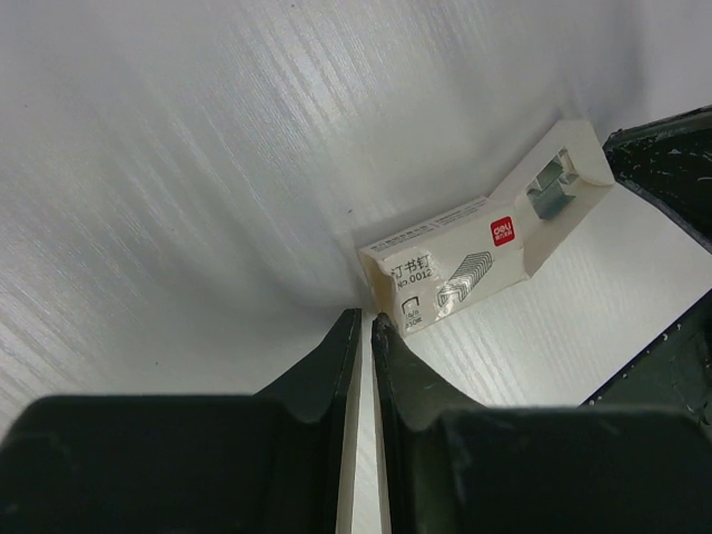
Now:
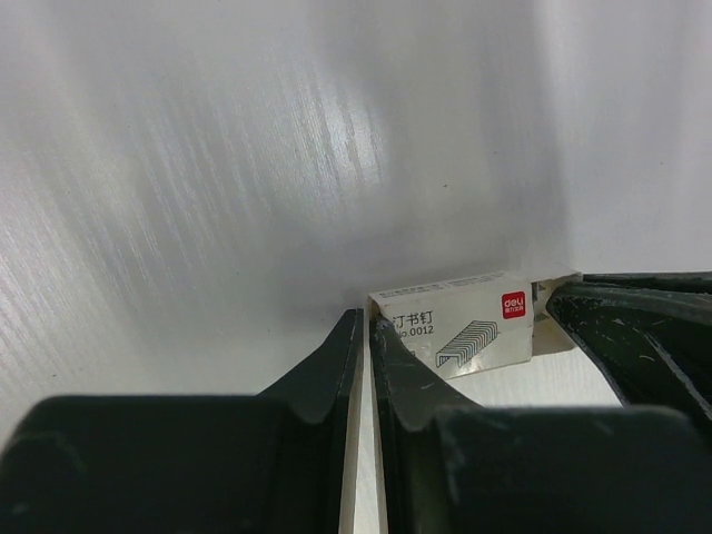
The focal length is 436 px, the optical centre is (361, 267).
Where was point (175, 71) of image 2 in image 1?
[9, 198]
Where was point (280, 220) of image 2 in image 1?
[183, 302]
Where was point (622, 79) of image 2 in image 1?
[520, 36]
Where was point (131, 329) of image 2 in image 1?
hidden
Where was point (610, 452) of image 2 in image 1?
on the gripper
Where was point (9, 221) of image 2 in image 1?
out of view
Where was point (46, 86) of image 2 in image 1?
out of view
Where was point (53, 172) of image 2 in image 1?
out of view
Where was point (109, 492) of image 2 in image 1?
on the gripper
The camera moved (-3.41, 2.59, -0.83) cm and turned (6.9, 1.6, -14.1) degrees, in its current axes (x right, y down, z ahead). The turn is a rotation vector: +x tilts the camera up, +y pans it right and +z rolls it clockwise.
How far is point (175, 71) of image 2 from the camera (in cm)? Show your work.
Same point in image 1: (9, 198)
Lens distortion: small
Without the rotation = (9, 198) rotated by (-6.9, -1.6, 14.1) degrees = (18, 165)
Shift in x = 18 - 175 = -157 px
Pixels from centre = 18 - 361 = -343 px
Depth = (focal length · move right - pixels from centre · move ahead) / shift = (436 · (-3.41) - (-343) · (-0.83)) / (-157) = (-1486.76 - 284.69) / (-157) = -1771.45 / (-157) = 11.3 cm
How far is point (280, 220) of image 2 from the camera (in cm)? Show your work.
Same point in image 1: (183, 302)
Lens distortion: small
Without the rotation = (183, 302) rotated by (-6.9, -1.6, 14.1) degrees = (157, 308)
Shift in x = 157 - 280 = -123 px
Pixels from centre = 157 - 361 = -204 px
Depth = (focal length · move right - pixels from centre · move ahead) / shift = (436 · (-3.41) - (-204) · (-0.83)) / (-123) = (-1486.76 - 169.32) / (-123) = -1656.08 / (-123) = 13.5 cm
